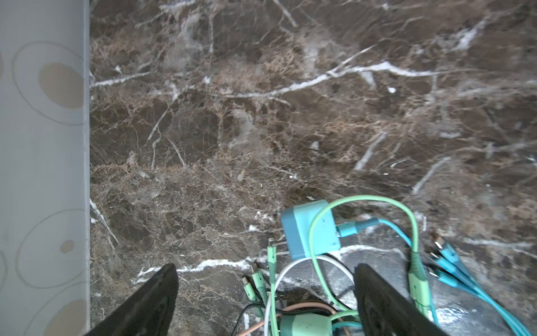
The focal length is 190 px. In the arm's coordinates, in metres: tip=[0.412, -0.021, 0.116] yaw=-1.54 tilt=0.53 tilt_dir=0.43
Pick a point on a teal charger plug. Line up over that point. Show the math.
Teal charger plug: pixel (297, 216)
Going straight down, the gripper lands at: (283, 229)
Gap right in the picture ≈ 0.012 m
Gap up in the picture ≈ 0.012 m
Picture right, in the arm's axes = (cos(yaw), sin(yaw)) = (cos(-1.54), sin(-1.54)) = (0.031, -1.000)
Picture up, in the arm's axes = (-sin(yaw), cos(yaw)) = (1.000, 0.031)
Move = gap right * picture right + gap up * picture up = 0.012 * (0.031, -1.000) + 0.012 * (1.000, 0.031) = (0.012, -0.012) m
Goal = tip + move = (0.412, -0.021) + (0.012, -0.012) = (0.424, -0.033) m
Length of the move = sqrt(0.012^2 + (-0.012)^2) = 0.017 m
Already lined up (within 0.02 m)? 0.017 < 0.02, so yes
